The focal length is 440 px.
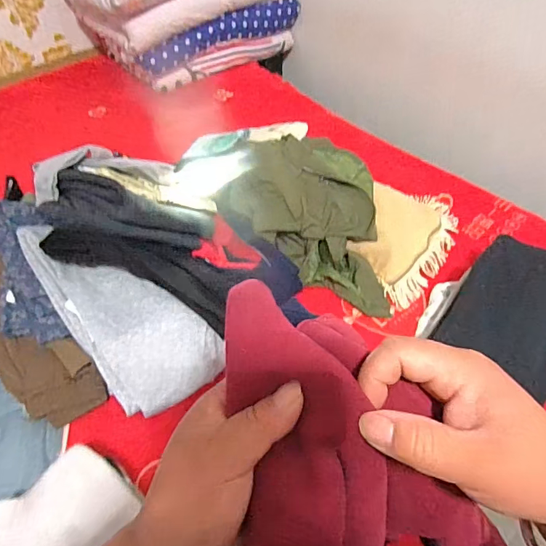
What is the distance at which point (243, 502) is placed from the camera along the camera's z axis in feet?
0.67

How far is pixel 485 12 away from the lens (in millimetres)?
1496

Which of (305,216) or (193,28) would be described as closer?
(305,216)

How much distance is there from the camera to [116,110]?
1.54m

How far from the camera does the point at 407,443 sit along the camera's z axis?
0.19 metres

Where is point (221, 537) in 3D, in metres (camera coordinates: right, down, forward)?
(-0.023, 0.119, 0.195)

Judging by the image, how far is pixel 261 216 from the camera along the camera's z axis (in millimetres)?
963

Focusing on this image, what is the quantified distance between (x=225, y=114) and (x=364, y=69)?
77.1 cm

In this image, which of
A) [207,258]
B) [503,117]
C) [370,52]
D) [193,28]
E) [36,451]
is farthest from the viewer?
[370,52]

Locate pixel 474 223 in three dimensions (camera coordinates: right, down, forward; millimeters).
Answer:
(479, -118, 1034)

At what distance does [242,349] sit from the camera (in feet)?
0.74

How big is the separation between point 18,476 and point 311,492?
693 millimetres

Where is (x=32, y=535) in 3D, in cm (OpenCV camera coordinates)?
(-31.3, 34.3, 56.5)

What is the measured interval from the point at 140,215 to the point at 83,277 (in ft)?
0.53

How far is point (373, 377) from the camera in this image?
0.727 feet

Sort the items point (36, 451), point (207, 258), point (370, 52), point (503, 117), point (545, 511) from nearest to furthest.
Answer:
1. point (545, 511)
2. point (36, 451)
3. point (207, 258)
4. point (503, 117)
5. point (370, 52)

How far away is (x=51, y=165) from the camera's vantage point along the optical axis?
0.89 metres

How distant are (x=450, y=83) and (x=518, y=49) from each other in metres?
0.29

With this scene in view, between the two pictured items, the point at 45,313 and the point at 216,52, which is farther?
the point at 216,52

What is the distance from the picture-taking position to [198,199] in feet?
3.01

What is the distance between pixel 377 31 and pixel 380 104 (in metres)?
0.29

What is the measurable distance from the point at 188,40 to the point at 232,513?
1.59 metres

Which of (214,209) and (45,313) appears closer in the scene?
(45,313)
